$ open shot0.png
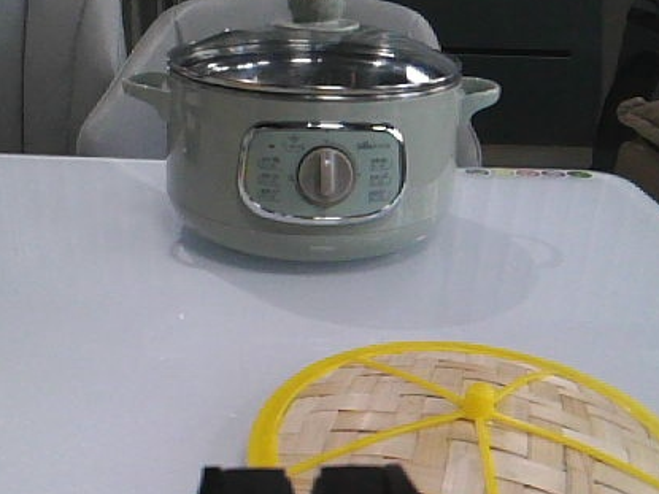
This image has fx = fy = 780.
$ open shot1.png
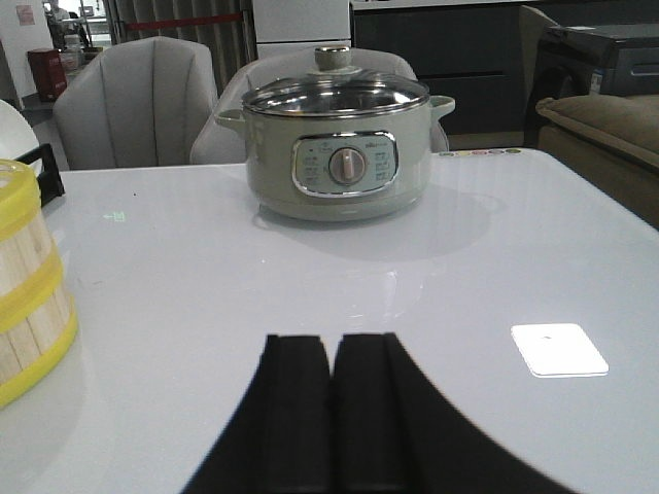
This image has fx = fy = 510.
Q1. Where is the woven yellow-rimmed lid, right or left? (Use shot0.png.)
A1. Right.

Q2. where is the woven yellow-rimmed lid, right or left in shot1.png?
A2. Left.

